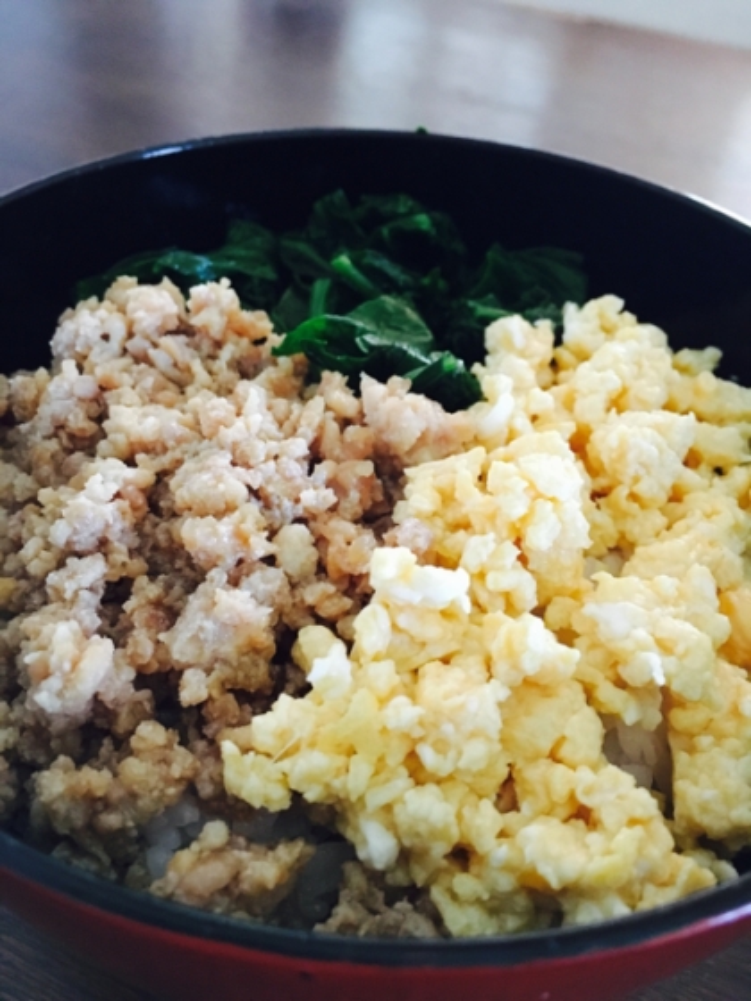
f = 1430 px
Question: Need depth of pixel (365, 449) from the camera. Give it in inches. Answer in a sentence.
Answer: The camera is 8.6 inches from pixel (365, 449).

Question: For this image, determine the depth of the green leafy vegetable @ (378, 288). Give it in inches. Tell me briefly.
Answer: Roughly 10.1 inches from the viewpoint.

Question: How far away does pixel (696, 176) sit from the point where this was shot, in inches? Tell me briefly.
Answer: Estimated at 13.2 inches.

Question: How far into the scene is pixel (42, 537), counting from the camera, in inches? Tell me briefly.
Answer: Looks like 8.2 inches.

